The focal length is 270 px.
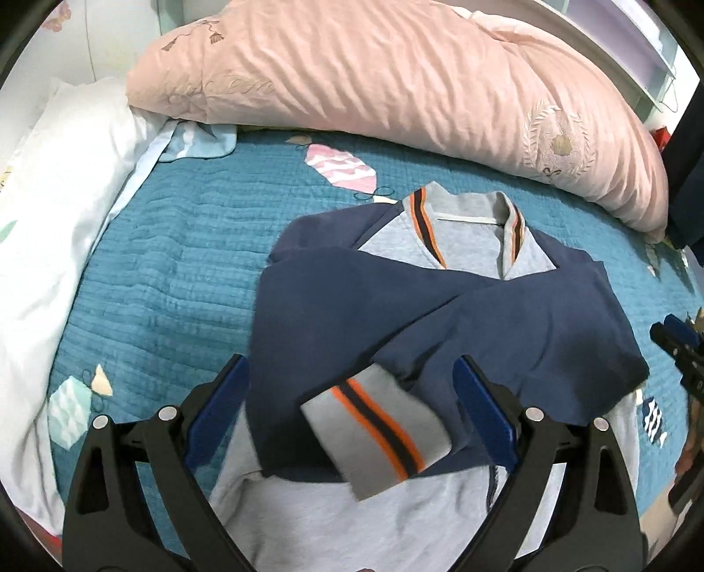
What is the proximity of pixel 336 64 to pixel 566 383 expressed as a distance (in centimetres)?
38.1

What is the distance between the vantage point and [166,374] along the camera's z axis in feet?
0.568

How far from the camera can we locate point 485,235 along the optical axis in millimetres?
270

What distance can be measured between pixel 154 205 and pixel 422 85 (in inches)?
13.22

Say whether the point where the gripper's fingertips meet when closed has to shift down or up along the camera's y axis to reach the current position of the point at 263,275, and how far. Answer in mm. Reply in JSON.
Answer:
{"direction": "up", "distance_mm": 43}

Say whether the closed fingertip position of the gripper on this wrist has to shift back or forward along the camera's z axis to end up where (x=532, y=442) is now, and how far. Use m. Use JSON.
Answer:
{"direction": "back", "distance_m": 0.077}

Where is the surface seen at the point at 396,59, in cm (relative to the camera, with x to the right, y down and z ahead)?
(4.8, -23.9, 20.9)

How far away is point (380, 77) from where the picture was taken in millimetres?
223

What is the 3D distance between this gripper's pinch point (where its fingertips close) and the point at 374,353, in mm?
64

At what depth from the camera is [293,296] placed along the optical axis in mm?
207

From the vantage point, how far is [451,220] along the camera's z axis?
10.77 inches

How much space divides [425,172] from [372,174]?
0.074 meters

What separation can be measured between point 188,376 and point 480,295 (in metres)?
0.245

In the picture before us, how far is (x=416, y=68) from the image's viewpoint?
21.4 cm

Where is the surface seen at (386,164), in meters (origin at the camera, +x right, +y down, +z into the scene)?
(0.044, -0.154, 0.319)

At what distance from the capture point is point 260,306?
0.655 feet

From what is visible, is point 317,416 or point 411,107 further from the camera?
point 411,107

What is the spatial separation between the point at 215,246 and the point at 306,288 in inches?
4.17

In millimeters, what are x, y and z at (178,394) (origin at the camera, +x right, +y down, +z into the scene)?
(-134, 84, 168)

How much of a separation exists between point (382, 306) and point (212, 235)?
17.8 centimetres

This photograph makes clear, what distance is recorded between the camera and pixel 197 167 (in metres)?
0.290

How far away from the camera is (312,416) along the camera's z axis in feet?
0.506

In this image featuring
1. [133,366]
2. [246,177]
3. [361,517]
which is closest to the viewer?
[361,517]

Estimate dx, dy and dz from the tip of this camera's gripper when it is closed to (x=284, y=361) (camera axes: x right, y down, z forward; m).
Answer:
(-0.046, 0.018, 0.052)

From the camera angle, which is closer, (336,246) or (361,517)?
(361,517)

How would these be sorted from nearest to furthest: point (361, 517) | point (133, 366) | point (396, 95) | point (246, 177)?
point (361, 517), point (133, 366), point (396, 95), point (246, 177)

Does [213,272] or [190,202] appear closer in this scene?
[213,272]
